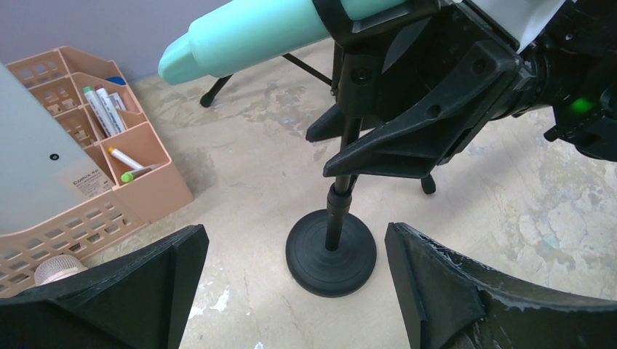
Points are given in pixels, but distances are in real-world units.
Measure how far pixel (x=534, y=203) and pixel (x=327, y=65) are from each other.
My estimate is 0.418 m.
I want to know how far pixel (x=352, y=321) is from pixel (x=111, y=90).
It's about 0.501 m.
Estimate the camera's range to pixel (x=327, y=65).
The depth is 0.606 m.
